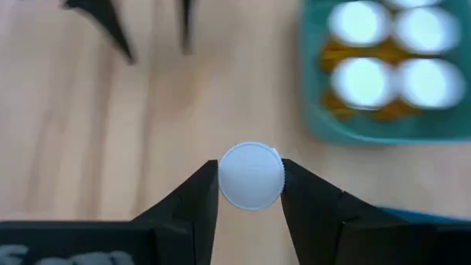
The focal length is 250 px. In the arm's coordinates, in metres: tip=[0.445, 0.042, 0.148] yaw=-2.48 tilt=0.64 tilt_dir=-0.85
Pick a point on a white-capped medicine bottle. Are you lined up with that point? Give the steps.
White-capped medicine bottle: pixel (251, 175)
Spot straight below the gripper: (247, 168)
Gap right in the image ≈ 0.001 m
Gap up in the image ≈ -0.004 m
Image right, in the arm's axes = (cos(yaw), sin(yaw)) = (cos(-2.48), sin(-2.48)) = (-0.789, -0.614)
Image up, in the arm's axes = (-sin(yaw), cos(yaw)) = (0.614, -0.789)
Move = gap right × image right + gap up × image up = 0.001 × (-0.789, -0.614) + (-0.004) × (0.614, -0.789) = (-0.003, 0.003) m
New position = tip + move = (0.445, 0.042) + (-0.003, 0.003) = (0.442, 0.045) m
Distance to move = √((-0.003)² + 0.003²) = 0.004 m
Lined up (within 0.02 m)? 0.004 < 0.02, so yes
